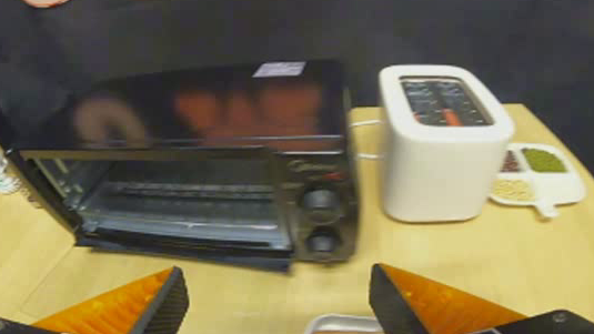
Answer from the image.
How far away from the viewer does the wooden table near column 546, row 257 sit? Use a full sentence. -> Seen from the camera, the wooden table near column 546, row 257 lies at a depth of 333 mm.
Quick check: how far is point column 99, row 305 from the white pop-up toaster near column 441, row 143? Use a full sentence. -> Point column 99, row 305 and the white pop-up toaster near column 441, row 143 sit about 305 mm from each other.
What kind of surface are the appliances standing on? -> They are standing on a light wood-coloured tabletop.
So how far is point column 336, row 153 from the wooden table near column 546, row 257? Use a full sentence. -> Measured point to point, point column 336, row 153 and the wooden table near column 546, row 257 are 297 mm apart.
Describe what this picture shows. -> A black toaster oven and a white toaster sit on a light wooden table beside a white divided dish of beans or grains, with orange and black gripper fingers at the bottom edge.
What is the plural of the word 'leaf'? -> Leaves
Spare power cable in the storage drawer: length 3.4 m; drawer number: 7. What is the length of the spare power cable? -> 3.4 m
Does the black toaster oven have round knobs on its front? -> Yes, there are round knobs on the right side of its front.
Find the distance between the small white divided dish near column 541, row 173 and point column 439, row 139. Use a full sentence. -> The small white divided dish near column 541, row 173 and point column 439, row 139 sit about 259 mm from each other.
